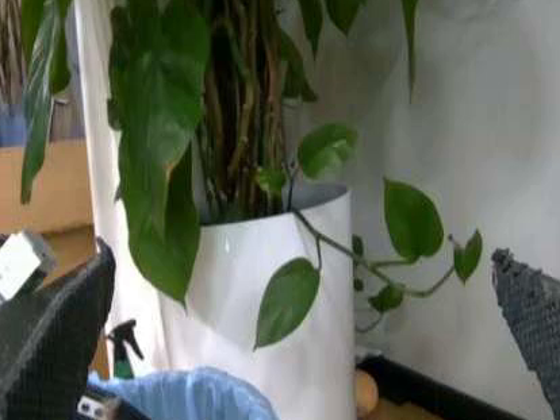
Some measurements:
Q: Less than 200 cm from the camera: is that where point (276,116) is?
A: yes
